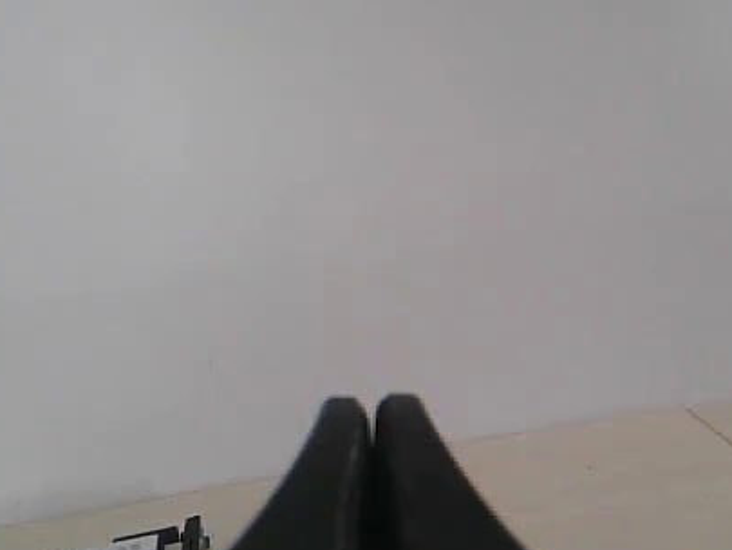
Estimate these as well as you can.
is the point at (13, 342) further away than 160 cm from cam nope
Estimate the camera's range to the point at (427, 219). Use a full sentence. The distance from the camera to the point at (427, 219) is 67.2 cm.
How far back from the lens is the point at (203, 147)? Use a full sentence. The distance from the camera to the point at (203, 147) is 63.0 cm.
